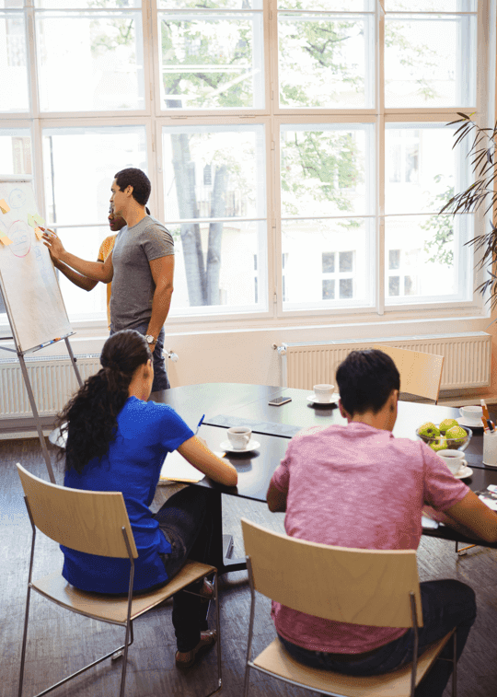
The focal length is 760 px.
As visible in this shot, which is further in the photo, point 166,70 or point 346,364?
point 166,70

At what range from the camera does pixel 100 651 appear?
2.61 meters

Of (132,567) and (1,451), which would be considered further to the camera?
(1,451)

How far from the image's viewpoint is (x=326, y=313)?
5675 millimetres

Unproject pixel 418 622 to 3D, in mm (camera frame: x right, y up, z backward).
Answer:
(364, -588, -1619)

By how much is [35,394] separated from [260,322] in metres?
1.68

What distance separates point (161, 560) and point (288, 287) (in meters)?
3.69

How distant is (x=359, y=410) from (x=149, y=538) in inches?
29.0

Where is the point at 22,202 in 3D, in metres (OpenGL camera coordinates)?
(-1.25, 0.81, -4.22)

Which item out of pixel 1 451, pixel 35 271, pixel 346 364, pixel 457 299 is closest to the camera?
pixel 346 364

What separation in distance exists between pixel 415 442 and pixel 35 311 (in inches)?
112

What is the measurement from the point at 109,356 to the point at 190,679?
1086 mm

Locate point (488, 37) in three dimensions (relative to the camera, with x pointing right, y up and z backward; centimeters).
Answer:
(174, 226, -566)

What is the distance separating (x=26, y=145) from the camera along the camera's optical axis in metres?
5.18

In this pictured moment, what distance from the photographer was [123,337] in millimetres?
2311

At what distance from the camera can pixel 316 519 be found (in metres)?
1.77

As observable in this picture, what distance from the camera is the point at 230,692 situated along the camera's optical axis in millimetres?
2348

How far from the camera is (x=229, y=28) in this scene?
5302mm

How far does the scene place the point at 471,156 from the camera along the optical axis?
5778 millimetres

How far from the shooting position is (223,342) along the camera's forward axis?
5335mm

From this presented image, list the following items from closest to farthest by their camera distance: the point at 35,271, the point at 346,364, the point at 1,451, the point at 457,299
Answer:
the point at 346,364, the point at 35,271, the point at 1,451, the point at 457,299

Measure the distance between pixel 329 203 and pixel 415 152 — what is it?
0.77 m

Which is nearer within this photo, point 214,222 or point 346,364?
point 346,364
